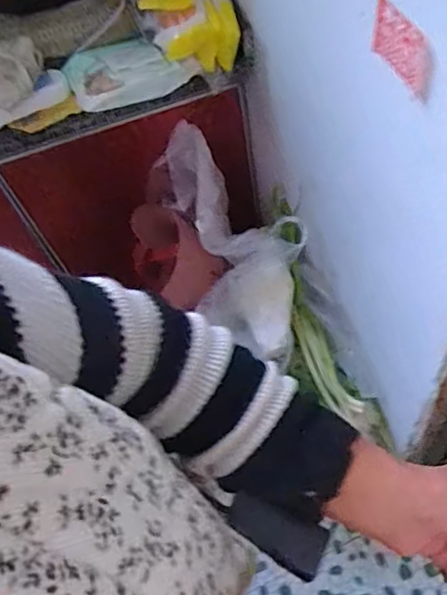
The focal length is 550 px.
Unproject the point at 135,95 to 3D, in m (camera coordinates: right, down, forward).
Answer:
(-0.131, -0.319, 0.875)

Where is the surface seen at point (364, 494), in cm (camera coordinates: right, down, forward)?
(9.8, 13.3, 36.3)

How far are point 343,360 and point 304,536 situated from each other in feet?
2.035

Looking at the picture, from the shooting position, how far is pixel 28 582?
19.4cm

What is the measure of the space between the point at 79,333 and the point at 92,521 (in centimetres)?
9.4

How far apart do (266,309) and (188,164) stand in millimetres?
320

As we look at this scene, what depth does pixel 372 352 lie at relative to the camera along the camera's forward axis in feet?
3.043

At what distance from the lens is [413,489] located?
14.39 inches

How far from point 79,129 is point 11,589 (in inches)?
33.16

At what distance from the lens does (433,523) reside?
14.39 inches

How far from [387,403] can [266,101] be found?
0.566 meters

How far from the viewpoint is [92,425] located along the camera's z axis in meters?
0.224

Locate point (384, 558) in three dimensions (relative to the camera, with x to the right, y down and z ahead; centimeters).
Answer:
(36.3, 57.6, 118.1)

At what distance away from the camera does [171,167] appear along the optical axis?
1064mm

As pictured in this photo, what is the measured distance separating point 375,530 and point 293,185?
2.430 feet

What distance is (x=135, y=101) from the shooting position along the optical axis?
88.4 cm

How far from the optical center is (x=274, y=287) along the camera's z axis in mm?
951

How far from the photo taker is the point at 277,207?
3.441 ft
